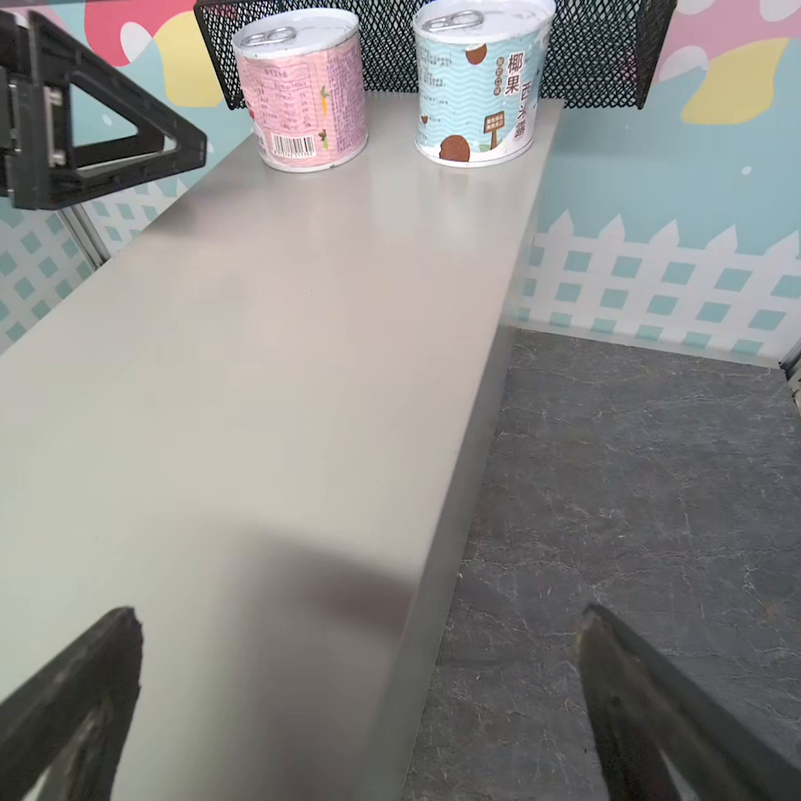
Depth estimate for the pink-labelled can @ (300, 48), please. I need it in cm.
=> 24.8 cm
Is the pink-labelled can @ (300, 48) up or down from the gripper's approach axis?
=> up
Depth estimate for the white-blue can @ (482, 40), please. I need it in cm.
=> 22.2 cm
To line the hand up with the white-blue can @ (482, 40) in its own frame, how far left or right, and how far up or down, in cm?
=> 6.5 cm to the right, 12.9 cm up
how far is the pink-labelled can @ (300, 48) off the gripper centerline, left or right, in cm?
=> 2.9 cm to the left
